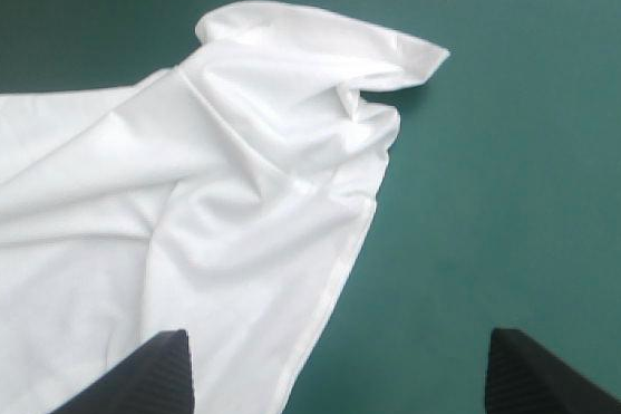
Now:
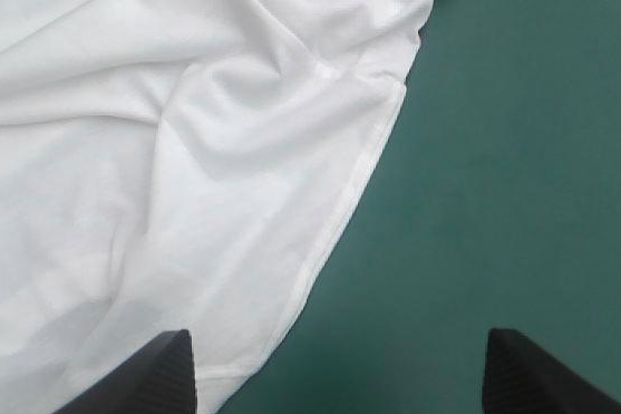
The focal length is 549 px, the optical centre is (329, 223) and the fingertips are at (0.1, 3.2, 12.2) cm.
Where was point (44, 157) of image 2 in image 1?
[41, 273]
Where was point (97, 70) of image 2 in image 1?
[90, 195]
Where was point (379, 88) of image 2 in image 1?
[351, 207]
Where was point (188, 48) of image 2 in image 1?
[175, 173]
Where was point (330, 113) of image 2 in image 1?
[307, 228]
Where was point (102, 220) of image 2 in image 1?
[97, 329]
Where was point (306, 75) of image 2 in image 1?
[284, 192]
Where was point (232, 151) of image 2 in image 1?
[217, 266]
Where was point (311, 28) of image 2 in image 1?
[288, 158]
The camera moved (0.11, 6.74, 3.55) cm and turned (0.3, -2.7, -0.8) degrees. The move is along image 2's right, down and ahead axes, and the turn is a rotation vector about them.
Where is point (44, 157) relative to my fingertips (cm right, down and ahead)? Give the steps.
Same point in image 1: (41, 273)
Lens distortion: small
With the camera's turn undone = (41, 273) rotated by (-0.3, 2.7, 0.8) degrees = (72, 271)
Parallax in y = 271 - 157 = 114 px
Pixels from centre = 271 - 223 = 48 px
Depth = (focal length * move down - pixels from centre * move ahead) / parallax = (549 * 6.74 - 48 * 3.55) / 114 = (3700.26 - 170.4) / 114 = 3529.86 / 114 = 31.0 cm
Right of the camera: about -15.9 cm
Down from the camera: about -3.7 cm
Offset = (right, down, depth) - fingertips = (-15.9, -3.7, 31.0) - (0.1, 3.2, 12.2) = (-16.0, -6.9, 18.8) cm
Is that point where the fingertips would close? no
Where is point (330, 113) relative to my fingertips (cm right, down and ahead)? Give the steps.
Same point in image 1: (307, 228)
Lens distortion: small
With the camera's turn undone = (307, 228) rotated by (-0.3, 2.7, 0.8) degrees = (333, 231)
Parallax in y = 231 - 113 = 118 px
Pixels from centre = 231 - 223 = 8 px
Depth = (focal length * move down - pixels from centre * move ahead) / parallax = (549 * 6.74 - 8 * 3.55) / 118 = (3700.26 - 28.4) / 118 = 3671.86 / 118 = 31.1 cm
Right of the camera = (x - centre x) * depth / focal length = (330 - 329) * 31.1 / 549 = 0.1 cm
Down from the camera = (y - centre y) * depth / focal length = (113 - 223) * 31.1 / 549 = -6.2 cm
Offset = (right, down, depth) - fingertips = (0.1, -6.2, 31.1) - (0.1, 3.2, 12.2) = (0.0, -9.4, 18.9) cm
Is that point where the fingertips would close? no
